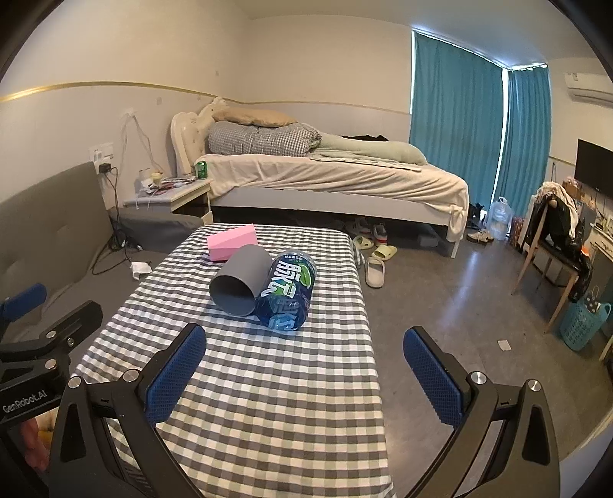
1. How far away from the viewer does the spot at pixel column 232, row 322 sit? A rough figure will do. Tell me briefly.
It's roughly 31 cm from the lens.
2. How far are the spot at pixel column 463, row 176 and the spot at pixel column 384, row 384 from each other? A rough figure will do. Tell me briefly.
Around 311 cm.
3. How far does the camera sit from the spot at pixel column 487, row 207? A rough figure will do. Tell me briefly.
Approximately 273 cm.
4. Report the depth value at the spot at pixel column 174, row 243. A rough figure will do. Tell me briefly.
Somewhere near 85 cm.
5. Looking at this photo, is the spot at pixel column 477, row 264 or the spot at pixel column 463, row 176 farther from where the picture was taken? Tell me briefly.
The spot at pixel column 463, row 176 is further.
